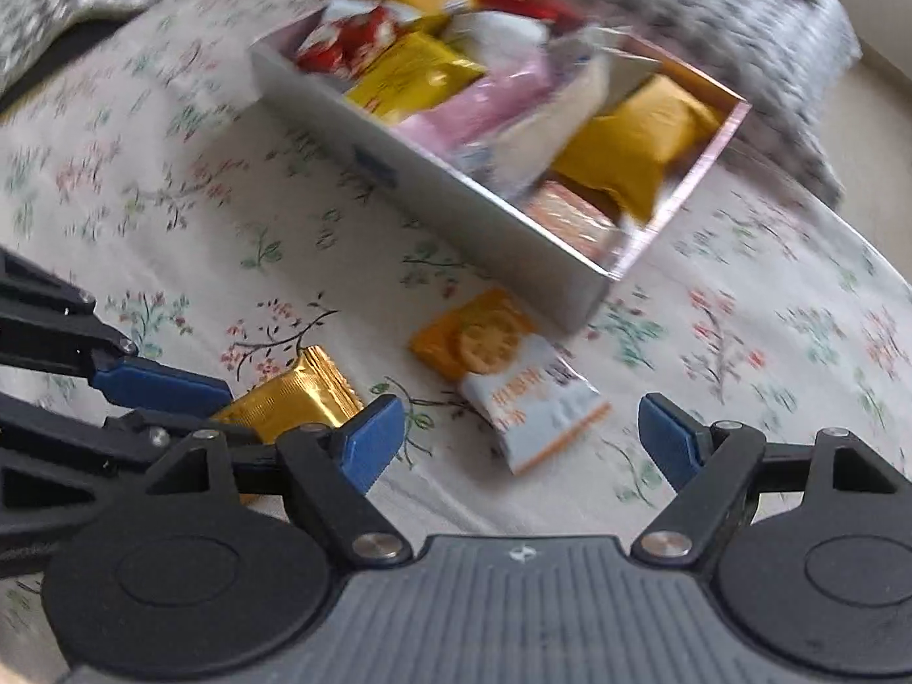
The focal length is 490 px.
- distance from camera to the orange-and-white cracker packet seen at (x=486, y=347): 19.0 cm
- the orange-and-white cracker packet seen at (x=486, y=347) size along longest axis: 7.1 cm
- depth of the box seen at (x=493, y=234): 20.1 cm
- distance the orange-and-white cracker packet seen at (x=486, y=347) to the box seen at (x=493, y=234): 4.7 cm
